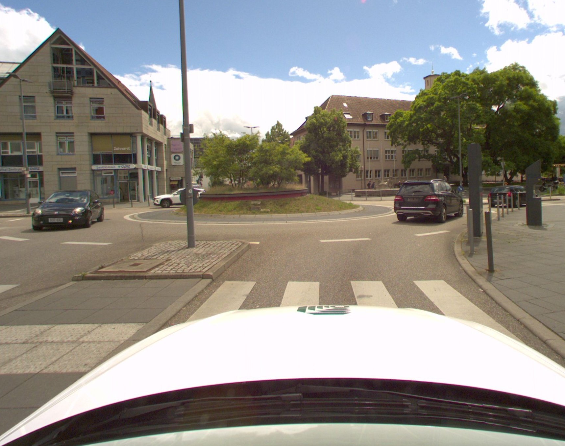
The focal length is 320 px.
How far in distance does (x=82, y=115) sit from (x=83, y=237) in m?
27.1

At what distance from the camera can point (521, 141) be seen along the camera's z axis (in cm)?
3633

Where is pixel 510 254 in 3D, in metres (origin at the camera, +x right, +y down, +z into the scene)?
(4.71, 0.66, 6.18)

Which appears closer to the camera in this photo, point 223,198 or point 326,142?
point 223,198

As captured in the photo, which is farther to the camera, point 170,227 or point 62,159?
point 62,159

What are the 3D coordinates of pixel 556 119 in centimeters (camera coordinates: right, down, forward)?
(3358, -1226, 3420)

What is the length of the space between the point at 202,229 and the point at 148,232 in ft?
5.73

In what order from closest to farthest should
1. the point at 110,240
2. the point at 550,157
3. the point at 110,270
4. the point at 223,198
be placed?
the point at 110,270 < the point at 110,240 < the point at 223,198 < the point at 550,157

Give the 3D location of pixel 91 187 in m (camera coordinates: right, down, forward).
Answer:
(-18.54, -3.63, 33.75)

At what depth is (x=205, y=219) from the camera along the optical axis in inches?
633

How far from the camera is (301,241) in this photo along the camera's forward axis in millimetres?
8964

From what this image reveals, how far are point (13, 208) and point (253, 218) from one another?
26.1m

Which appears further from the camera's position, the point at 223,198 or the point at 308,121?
the point at 308,121

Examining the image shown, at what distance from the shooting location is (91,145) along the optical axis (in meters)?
33.4

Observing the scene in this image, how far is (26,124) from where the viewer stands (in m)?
31.8

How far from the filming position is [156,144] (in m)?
41.8

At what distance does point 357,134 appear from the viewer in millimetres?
52558

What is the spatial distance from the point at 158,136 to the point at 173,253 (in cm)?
3736

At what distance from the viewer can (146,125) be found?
3515 cm

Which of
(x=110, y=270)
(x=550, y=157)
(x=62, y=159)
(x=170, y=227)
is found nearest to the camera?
(x=110, y=270)

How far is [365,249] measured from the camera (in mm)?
7476

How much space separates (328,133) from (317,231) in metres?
34.4

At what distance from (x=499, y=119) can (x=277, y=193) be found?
115 feet
